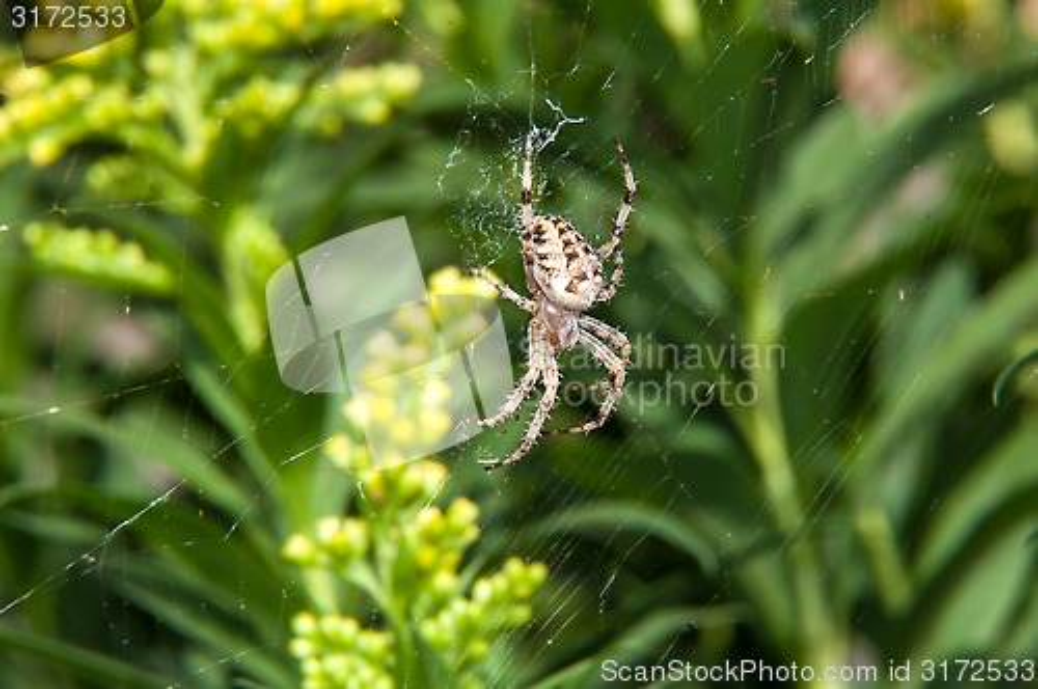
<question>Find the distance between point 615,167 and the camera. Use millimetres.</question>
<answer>221</answer>
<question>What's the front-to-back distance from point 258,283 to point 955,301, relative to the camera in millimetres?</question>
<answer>40</answer>
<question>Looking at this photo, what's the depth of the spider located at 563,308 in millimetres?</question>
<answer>227</answer>
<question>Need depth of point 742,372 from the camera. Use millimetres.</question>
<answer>220</answer>
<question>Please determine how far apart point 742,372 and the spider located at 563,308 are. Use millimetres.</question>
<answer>21</answer>
